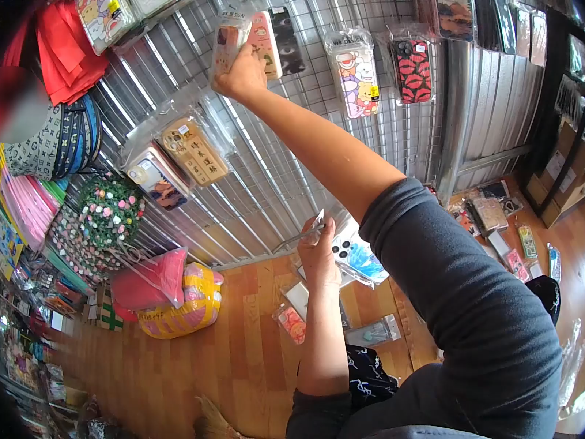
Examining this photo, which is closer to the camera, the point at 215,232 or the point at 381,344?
the point at 381,344

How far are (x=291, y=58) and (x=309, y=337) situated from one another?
0.527 meters

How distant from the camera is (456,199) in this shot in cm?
84.9

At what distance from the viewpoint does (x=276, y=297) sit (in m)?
0.934

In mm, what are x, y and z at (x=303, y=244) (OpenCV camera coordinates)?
(18, 40, 358)

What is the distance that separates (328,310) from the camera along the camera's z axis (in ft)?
1.050

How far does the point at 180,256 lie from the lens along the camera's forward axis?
2.928 ft

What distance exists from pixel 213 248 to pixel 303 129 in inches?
33.66

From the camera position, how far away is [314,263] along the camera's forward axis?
1.086 feet

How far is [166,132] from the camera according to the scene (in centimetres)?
38.1

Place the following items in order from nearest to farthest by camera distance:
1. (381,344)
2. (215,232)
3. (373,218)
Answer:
(373,218)
(381,344)
(215,232)

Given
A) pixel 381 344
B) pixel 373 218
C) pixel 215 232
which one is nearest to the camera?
pixel 373 218

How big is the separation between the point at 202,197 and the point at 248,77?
52.3 centimetres

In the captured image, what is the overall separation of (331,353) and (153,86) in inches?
26.85

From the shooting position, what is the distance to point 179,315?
0.829 metres

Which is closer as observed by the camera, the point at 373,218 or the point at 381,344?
the point at 373,218

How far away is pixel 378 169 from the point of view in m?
0.213

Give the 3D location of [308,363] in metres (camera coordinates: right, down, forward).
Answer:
(0.022, 0.222, 0.294)

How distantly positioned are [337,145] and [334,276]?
0.200 meters

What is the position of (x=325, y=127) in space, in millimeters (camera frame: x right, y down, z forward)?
(36, -105, 238)

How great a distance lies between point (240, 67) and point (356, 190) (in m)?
0.246

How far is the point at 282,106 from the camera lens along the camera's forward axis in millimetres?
260
